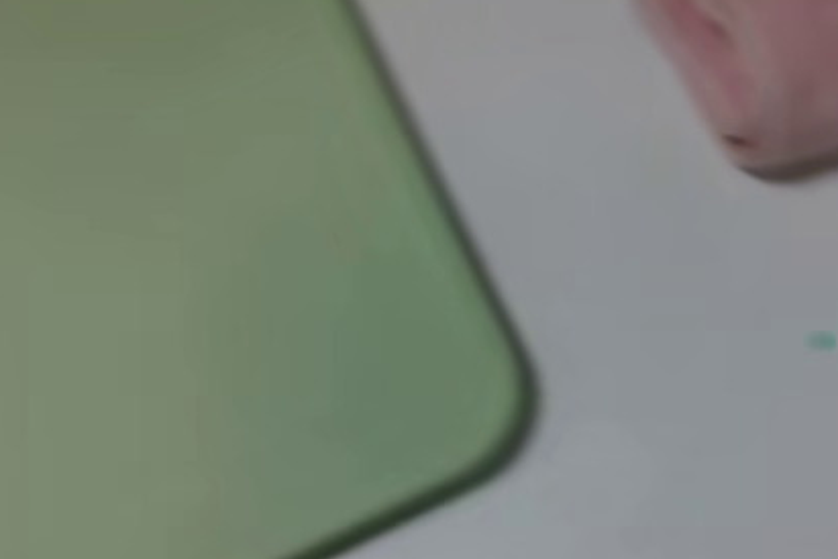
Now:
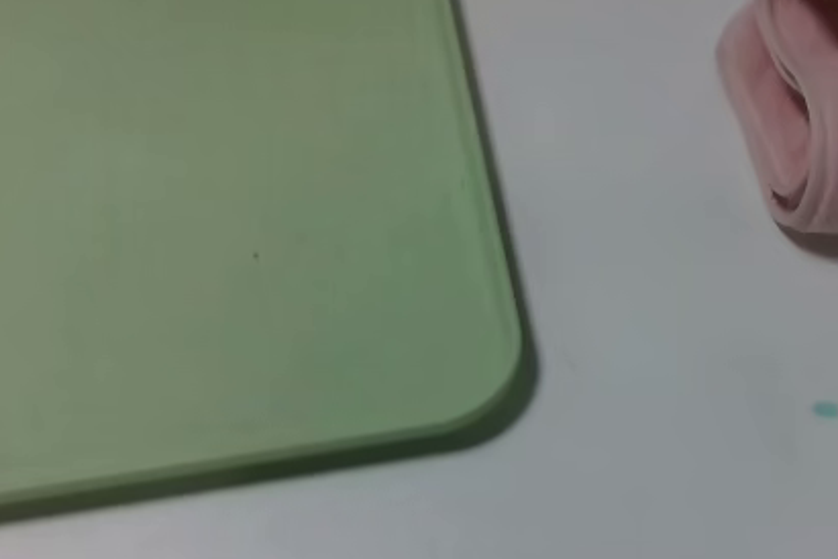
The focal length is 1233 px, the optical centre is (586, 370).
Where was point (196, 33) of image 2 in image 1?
[217, 206]
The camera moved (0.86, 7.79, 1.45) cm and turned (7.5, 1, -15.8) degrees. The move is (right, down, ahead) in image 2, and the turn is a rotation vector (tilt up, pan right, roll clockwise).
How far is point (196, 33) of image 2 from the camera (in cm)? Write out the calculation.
In image 1: (217, 206)
Lens distortion: small
Corrected for the turn = (217, 206) rotated by (-7.5, -1, 15.8) degrees = (235, 270)
Parallax in y = 270 − 33 = 237 px
Pixels from centre = 270 − 370 = -100 px
Depth = (focal length × move down − pixels from centre × move ahead) / parallax = (1233 × 7.79 − (-100) × 1.45) / 237 = (9605.07 − (-145)) / 237 = 9750.07 / 237 = 41.1 cm
